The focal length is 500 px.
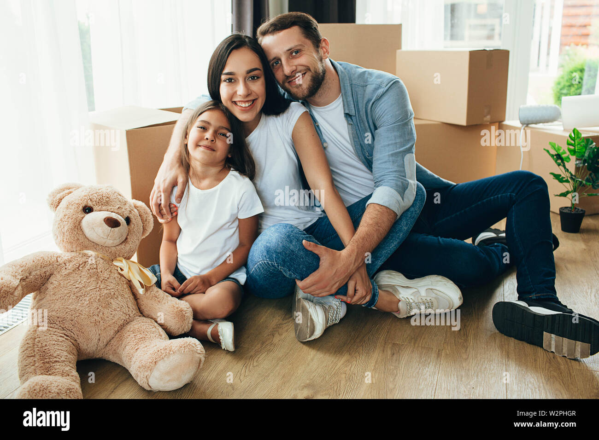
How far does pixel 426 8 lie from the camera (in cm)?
292

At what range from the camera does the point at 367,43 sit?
7.30 ft

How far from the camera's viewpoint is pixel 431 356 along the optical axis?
1.17 metres

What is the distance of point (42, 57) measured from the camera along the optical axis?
157cm

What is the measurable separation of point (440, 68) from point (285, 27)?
39.4 inches

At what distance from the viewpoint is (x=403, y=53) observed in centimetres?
222

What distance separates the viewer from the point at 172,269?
53.5 inches

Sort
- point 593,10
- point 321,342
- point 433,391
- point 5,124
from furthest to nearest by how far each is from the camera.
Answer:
point 593,10
point 5,124
point 321,342
point 433,391

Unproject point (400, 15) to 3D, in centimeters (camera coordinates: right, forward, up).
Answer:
(59, 291, 119)

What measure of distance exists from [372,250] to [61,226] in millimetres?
734

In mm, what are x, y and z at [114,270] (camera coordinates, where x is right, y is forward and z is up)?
(-425, 1145, -117)

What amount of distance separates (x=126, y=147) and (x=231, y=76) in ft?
1.24

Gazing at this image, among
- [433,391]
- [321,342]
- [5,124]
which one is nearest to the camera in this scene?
[433,391]

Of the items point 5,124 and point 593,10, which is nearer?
point 5,124

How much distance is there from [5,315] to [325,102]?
107cm

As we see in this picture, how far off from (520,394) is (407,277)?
1.53ft

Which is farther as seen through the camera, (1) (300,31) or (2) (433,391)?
(1) (300,31)

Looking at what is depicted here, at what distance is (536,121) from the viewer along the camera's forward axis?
2.21 m

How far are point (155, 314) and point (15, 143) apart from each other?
0.77 m

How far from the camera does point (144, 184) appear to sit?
1469 mm

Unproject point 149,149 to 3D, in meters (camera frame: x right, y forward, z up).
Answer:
(-0.44, 1.46, 0.21)

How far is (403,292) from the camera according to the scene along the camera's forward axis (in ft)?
4.33
